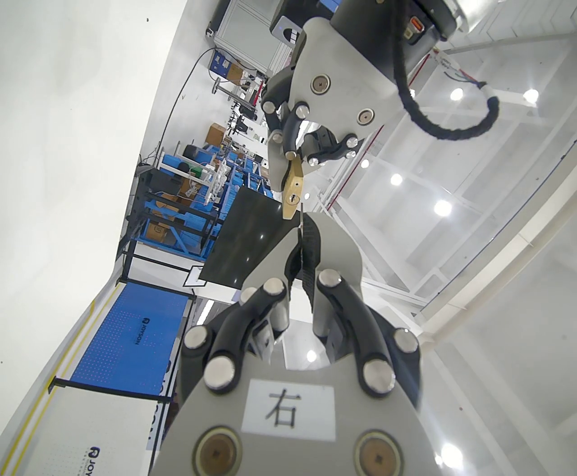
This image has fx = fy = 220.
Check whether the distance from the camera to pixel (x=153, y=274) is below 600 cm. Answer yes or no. yes
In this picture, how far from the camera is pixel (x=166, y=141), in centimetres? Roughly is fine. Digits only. 263
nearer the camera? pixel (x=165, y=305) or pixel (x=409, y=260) pixel (x=165, y=305)
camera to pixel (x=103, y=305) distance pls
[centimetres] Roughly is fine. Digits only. 272
